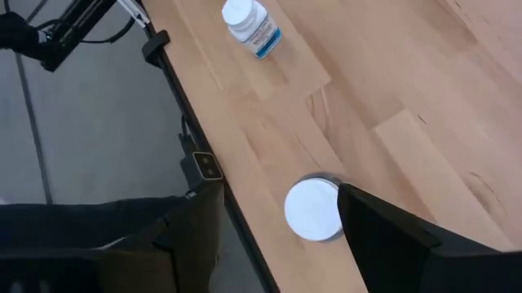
Turn the image upside down: which of the white-capped bottle at pixel column 312, row 209 or the blue label at pixel column 269, row 42 would now appear higher?
=> the white-capped bottle
Would the blue label at pixel column 269, row 42 need a longer hook than the white-capped bottle at pixel column 312, row 209 to pull it in to the camera?
=> yes
